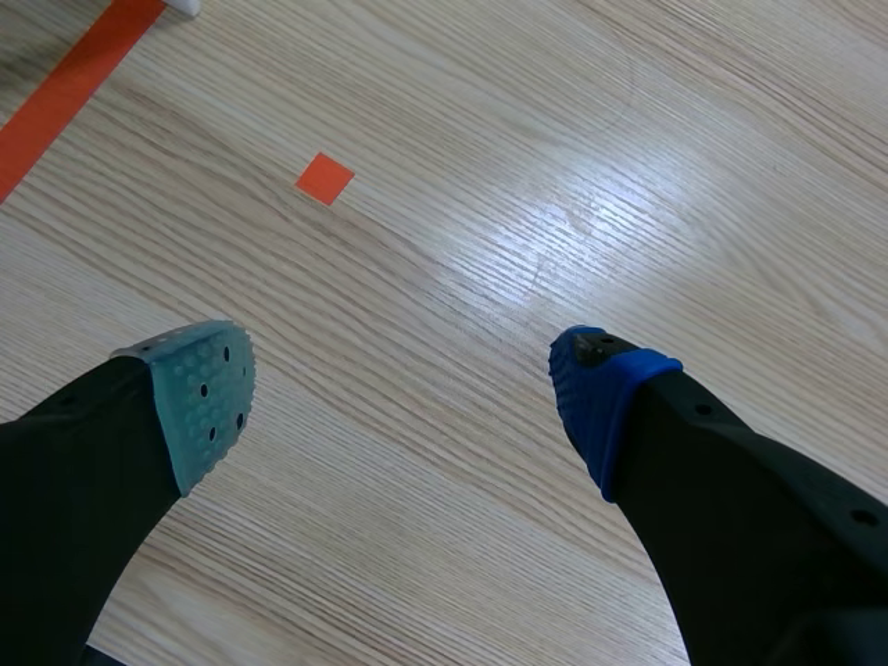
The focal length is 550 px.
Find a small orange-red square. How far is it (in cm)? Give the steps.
Pixel: (325, 179)
Endpoints: (306, 167), (342, 191)
Apparent size = √((342 - 306)² + (191 - 167)²) = 43 px
Real size ≈ 2.0 cm
Depth = focal length · real size / apparent size = 550 · 2.0 / 43 = 25.6 cm
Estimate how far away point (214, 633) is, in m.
0.21
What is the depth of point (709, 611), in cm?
8.1
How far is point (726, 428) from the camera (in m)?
0.08
